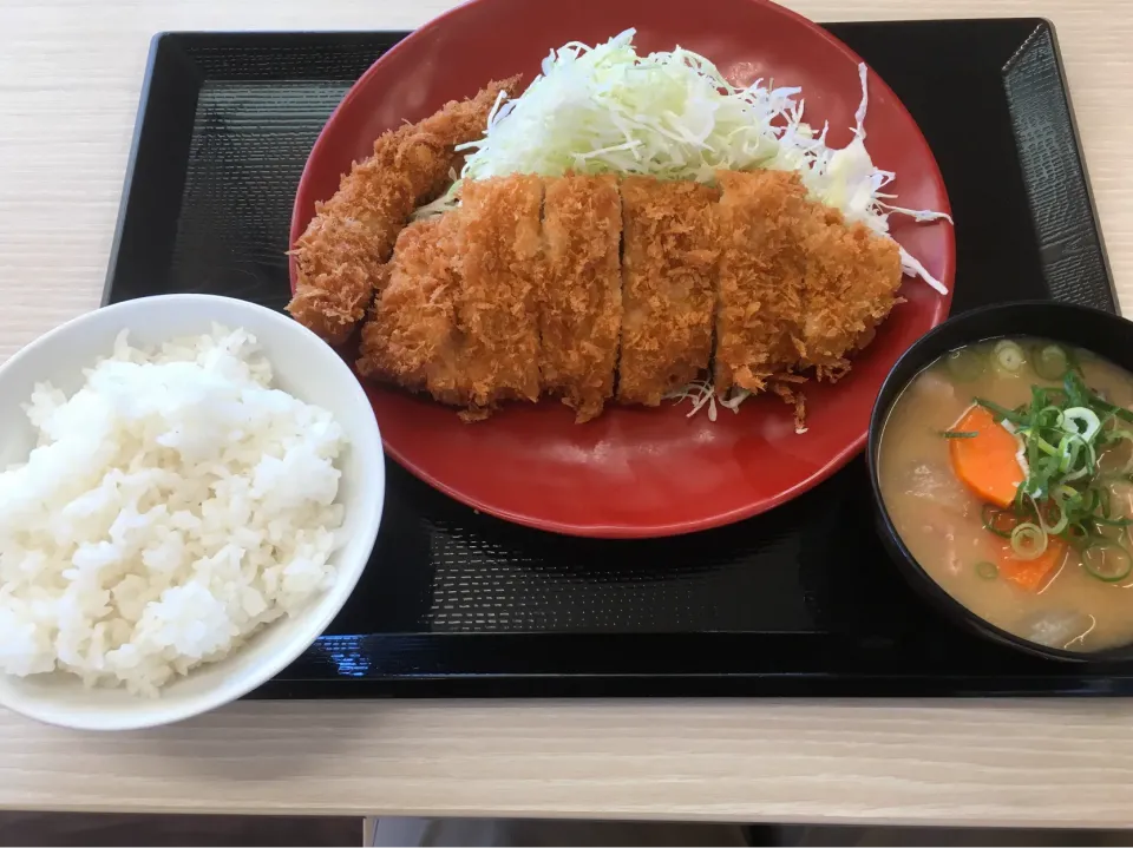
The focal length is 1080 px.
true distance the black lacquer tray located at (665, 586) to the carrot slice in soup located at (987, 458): 12.4 centimeters.
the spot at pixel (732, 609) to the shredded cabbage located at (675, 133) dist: 19.2 centimeters.
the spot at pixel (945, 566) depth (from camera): 37.3 centimeters.
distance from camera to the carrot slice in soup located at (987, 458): 38.0 centimeters.
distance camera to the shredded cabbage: 44.0 centimeters.
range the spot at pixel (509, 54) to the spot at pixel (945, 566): 29.0 centimeters.
